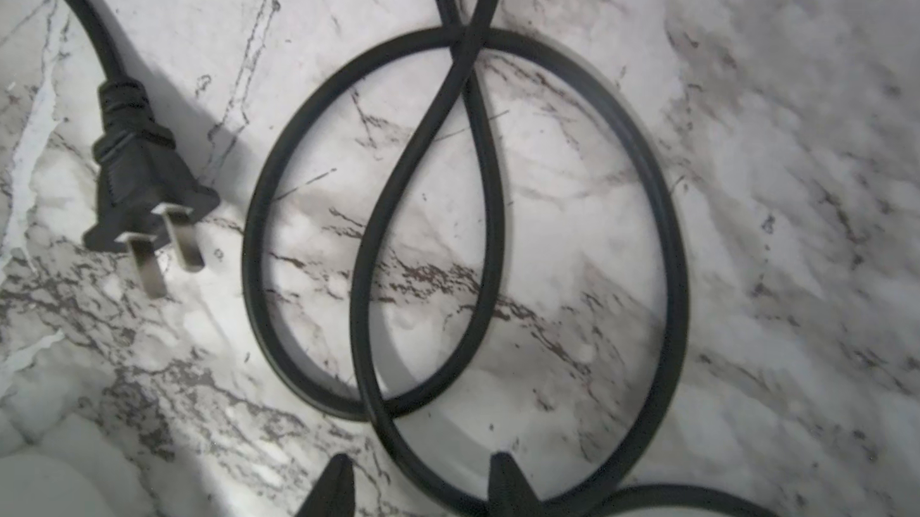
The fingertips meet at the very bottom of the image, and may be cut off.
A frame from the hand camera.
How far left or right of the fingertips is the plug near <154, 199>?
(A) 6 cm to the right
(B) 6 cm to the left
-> (B) 6 cm to the left
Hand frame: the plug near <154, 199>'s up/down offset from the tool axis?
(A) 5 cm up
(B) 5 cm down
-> (A) 5 cm up
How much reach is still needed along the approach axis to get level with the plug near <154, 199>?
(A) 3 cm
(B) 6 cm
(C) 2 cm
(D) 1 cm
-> (A) 3 cm
